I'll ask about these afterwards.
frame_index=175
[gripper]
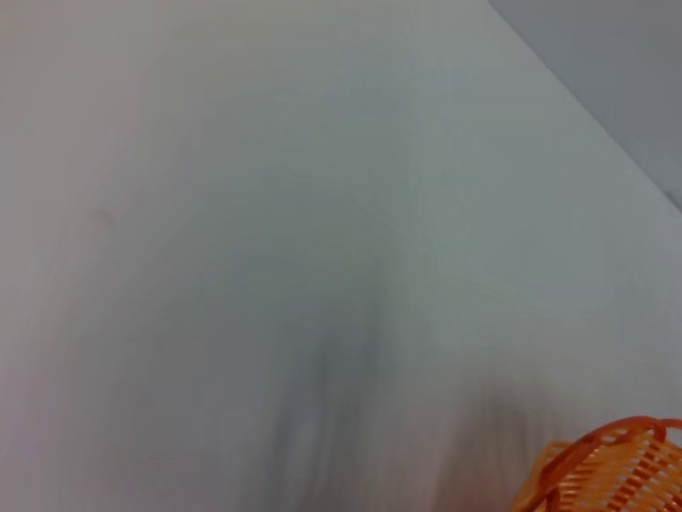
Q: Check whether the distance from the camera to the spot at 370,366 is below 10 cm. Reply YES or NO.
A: NO
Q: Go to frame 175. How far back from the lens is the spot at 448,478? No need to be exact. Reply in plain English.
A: It's about 22 cm away.
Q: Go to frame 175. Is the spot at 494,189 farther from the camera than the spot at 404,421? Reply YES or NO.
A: YES
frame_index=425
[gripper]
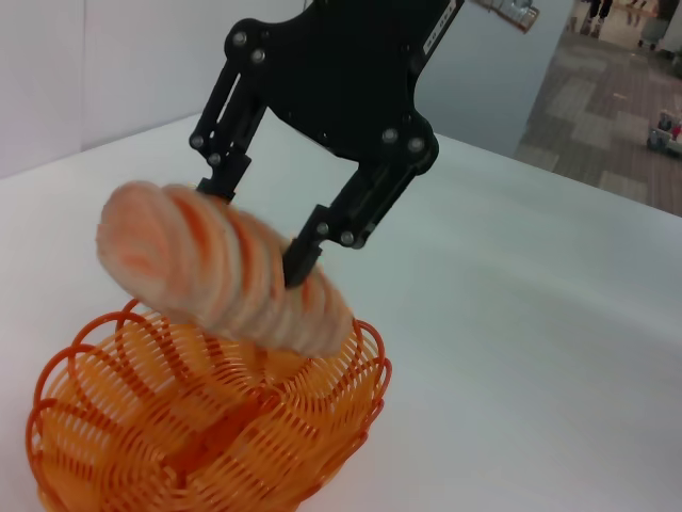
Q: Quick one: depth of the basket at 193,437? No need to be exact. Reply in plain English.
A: 30 cm from the camera.
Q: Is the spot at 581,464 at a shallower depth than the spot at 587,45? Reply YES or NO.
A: YES
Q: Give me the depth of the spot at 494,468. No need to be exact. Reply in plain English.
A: 33 cm from the camera.
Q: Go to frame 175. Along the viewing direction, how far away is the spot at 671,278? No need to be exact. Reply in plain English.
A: 45 cm from the camera.
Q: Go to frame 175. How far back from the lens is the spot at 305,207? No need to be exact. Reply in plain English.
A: Roughly 20 cm from the viewpoint.
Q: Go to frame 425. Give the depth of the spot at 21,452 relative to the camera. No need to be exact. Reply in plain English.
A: Somewhere near 28 cm.
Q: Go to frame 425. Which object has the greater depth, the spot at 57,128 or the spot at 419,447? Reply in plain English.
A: The spot at 57,128 is the more distant one.
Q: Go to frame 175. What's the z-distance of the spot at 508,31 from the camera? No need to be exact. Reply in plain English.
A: Roughly 37 cm from the viewpoint.
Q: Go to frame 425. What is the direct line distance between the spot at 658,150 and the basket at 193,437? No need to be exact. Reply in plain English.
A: ~387 cm
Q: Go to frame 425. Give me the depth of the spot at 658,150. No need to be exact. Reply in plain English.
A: I'd estimate 362 cm.
